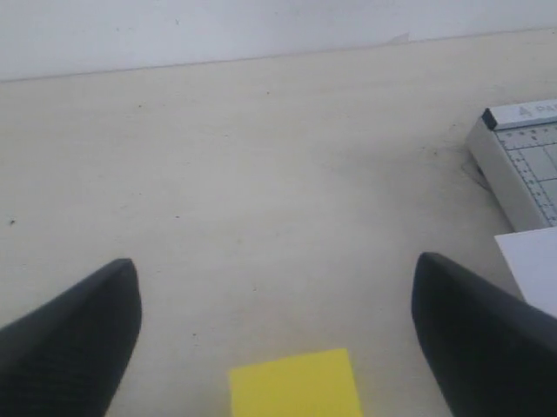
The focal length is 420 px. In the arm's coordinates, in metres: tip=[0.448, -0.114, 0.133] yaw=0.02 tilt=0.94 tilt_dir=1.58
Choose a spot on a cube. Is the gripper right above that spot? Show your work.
Cube: at (296, 387)
Going straight down, the gripper lands at: (261, 363)
Gap right in the picture ≈ 0.017 m
Gap up in the picture ≈ -0.010 m
Picture right, in the arm's axes = (cos(yaw), sin(yaw)) = (cos(0.02), sin(0.02)) = (1.000, 0.020)
Picture up, in the arm's axes = (-sin(yaw), cos(yaw)) = (-0.020, 1.000)
Move = gap right · picture right + gap up · picture up = 0.017 · (1.000, 0.020) + (-0.010) · (-0.020, 1.000) = (0.017, -0.010) m
Target = tip + move = (0.448, -0.114) + (0.017, -0.010) = (0.465, -0.124) m
Length of the move = √(0.017² + (-0.010)²) = 0.01972 m
Lined up (within 0.02 m)? 0.01972 < 0.02, so yes
